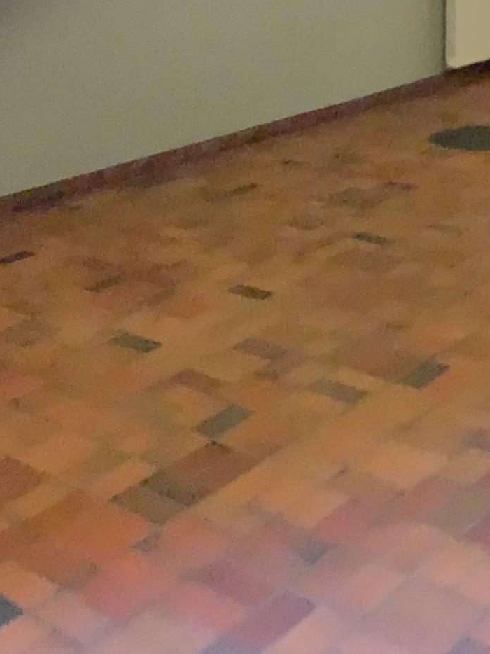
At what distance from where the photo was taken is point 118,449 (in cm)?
319

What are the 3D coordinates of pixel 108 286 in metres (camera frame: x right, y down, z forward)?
(-0.54, -0.16, 4.43)

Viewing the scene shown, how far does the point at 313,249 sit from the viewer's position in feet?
15.6

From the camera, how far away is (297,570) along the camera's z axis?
103 inches

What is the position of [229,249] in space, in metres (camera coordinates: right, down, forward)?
(-0.07, -0.33, 4.80)

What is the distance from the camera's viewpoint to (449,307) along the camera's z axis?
4.06 m

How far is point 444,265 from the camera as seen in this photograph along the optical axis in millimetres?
4485

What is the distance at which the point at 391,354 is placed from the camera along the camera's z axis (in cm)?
369

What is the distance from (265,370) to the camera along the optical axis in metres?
3.62

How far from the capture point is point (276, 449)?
3148mm

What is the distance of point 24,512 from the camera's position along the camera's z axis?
2.90m
